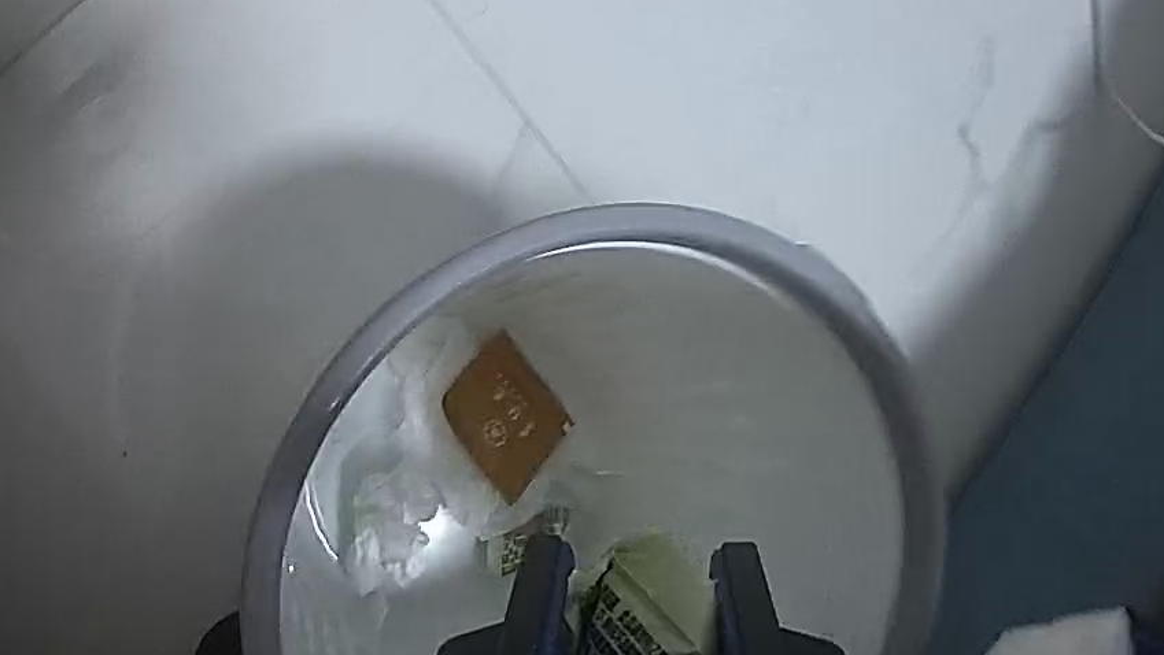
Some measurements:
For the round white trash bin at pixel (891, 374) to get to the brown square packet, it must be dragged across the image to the left.
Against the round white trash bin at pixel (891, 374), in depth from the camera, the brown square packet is farther.
